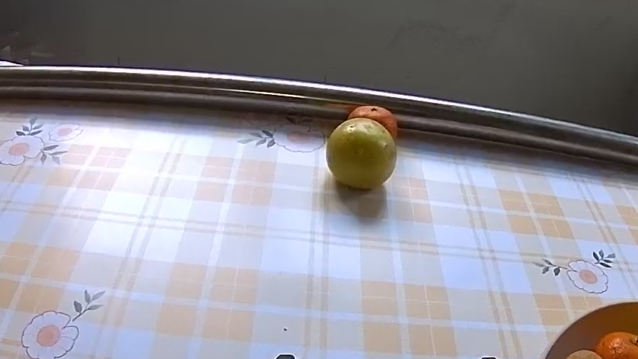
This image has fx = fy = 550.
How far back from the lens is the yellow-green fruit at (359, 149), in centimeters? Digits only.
34.6
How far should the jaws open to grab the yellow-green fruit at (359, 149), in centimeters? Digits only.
4.6
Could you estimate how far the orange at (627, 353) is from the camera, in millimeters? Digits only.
259
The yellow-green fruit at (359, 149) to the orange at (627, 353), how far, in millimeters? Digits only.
203
